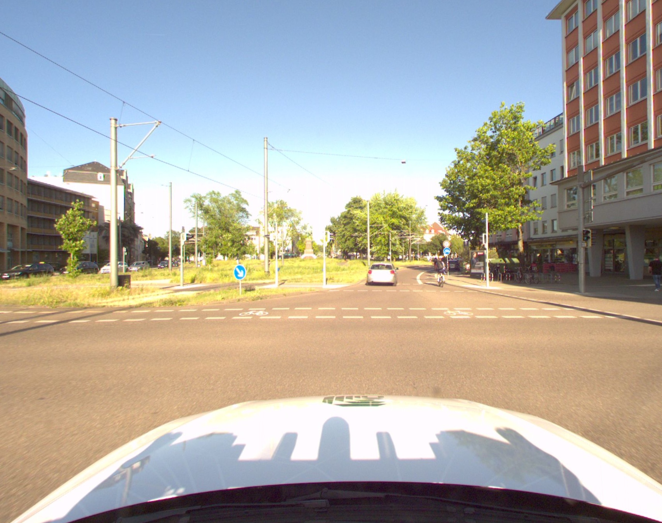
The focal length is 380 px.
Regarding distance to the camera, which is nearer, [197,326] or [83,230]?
[197,326]

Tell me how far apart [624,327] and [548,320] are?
1.49 m

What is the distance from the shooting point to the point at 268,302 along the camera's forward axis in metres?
13.4

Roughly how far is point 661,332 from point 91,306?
1572 cm

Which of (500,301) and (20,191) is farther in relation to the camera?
(20,191)

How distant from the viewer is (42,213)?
246 feet

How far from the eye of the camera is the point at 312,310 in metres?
10.9

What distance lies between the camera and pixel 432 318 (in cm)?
929

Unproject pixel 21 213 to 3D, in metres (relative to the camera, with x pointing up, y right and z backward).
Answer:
(7.32, -47.13, -59.55)

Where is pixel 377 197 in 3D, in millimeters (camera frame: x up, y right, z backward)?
(13434, 9932, -78572)

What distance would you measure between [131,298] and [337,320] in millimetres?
9914

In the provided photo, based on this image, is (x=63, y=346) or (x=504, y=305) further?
(x=504, y=305)

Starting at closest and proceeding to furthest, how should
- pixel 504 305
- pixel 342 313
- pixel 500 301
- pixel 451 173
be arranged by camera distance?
pixel 342 313 → pixel 504 305 → pixel 500 301 → pixel 451 173

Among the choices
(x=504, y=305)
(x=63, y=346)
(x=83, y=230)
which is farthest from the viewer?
(x=83, y=230)

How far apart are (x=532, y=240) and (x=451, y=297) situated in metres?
36.5

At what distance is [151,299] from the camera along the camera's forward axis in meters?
14.3

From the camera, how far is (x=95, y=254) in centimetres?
7311

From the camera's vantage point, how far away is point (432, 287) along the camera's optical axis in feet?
70.4

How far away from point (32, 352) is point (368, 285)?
56.1 ft

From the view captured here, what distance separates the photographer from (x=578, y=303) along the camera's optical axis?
1290cm

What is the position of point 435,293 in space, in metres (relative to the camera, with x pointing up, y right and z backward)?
(-1.45, 4.83, -17.15)

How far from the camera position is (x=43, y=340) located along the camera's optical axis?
768cm

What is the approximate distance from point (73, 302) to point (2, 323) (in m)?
3.42
